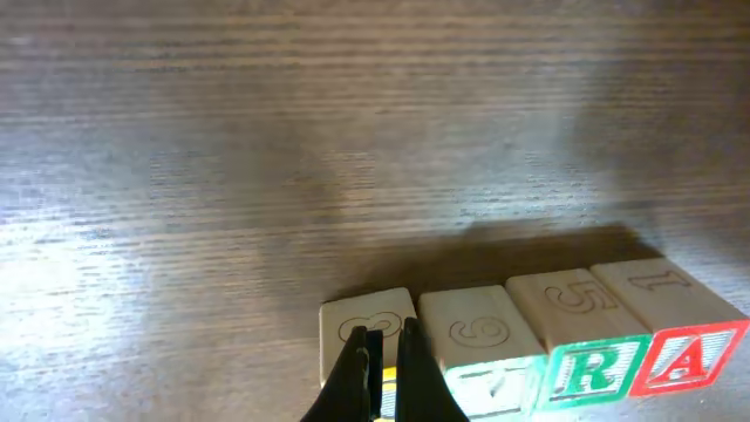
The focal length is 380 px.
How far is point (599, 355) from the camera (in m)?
0.105
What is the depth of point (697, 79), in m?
0.103
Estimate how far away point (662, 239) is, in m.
0.129
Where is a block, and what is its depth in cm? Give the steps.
Pixel: (696, 324)
Endpoints: (659, 259), (699, 387)
Span in pixels = √((699 − 659)² + (387 − 259)²) = 134 px
Real span ≈ 4.1 cm
Depth = focal length × real span ÷ span in pixels = 380 × 4.1 ÷ 134 = 11.6 cm
